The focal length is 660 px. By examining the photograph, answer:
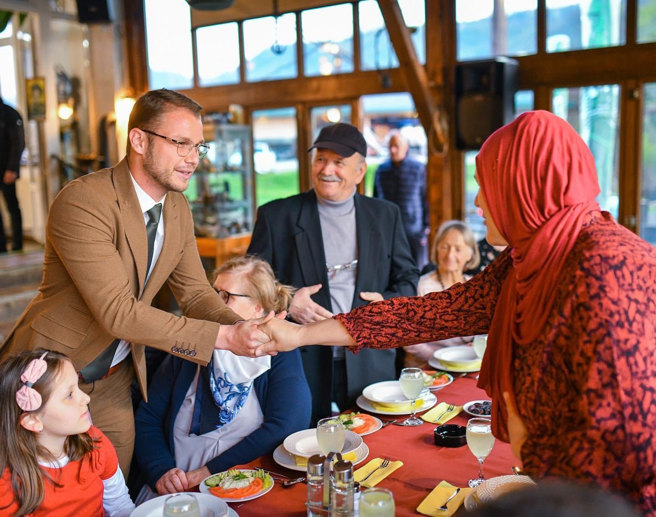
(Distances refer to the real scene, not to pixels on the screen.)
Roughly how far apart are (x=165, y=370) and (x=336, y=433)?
3.07 ft

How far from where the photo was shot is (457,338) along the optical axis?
3.44m

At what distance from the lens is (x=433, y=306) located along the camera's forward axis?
171cm

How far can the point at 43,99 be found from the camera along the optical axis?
28.5ft

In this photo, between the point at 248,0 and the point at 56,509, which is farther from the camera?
the point at 248,0

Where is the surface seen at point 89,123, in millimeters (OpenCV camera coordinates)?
(-3285, -1857, 9031)

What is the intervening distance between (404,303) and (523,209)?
1.67ft

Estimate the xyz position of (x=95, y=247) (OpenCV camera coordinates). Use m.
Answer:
(-0.66, -0.03, 1.86)

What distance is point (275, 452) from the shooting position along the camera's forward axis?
1892 millimetres

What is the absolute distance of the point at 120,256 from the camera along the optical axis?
6.47 ft

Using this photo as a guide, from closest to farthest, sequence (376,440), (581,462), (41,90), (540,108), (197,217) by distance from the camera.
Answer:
1. (581,462)
2. (376,440)
3. (540,108)
4. (197,217)
5. (41,90)

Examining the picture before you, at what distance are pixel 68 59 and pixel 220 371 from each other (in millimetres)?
8274

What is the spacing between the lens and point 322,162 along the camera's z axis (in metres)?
3.04

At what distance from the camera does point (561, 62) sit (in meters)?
5.79

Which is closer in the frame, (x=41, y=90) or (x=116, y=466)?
(x=116, y=466)

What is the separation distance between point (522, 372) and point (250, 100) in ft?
22.3

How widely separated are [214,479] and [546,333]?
0.95 metres

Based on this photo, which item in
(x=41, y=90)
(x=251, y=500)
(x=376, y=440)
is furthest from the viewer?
(x=41, y=90)

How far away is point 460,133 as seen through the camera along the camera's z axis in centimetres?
589

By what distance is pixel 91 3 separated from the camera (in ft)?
27.7

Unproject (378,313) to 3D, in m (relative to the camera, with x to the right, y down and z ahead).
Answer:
(0.13, 0.15, 1.76)

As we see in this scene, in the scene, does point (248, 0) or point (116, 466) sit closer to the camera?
point (116, 466)

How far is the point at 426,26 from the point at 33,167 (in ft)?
19.5
